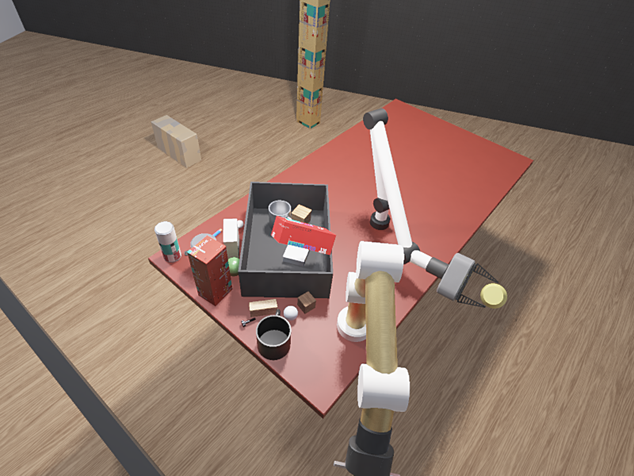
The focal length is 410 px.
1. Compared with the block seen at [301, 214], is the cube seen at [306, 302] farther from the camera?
no
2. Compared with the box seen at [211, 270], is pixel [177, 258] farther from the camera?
yes
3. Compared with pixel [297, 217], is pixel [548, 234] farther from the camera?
yes
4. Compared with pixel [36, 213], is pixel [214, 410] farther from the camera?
no
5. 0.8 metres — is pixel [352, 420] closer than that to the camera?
no
